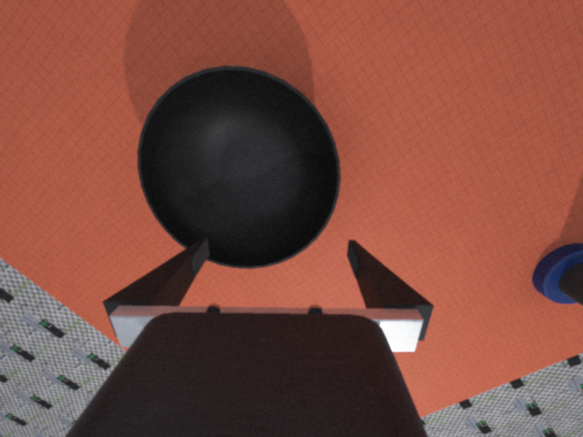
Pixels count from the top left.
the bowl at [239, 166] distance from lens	30 cm
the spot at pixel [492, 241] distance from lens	33 cm
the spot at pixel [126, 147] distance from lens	30 cm
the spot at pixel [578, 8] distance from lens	24 cm
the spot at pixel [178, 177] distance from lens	28 cm
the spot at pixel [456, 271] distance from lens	35 cm
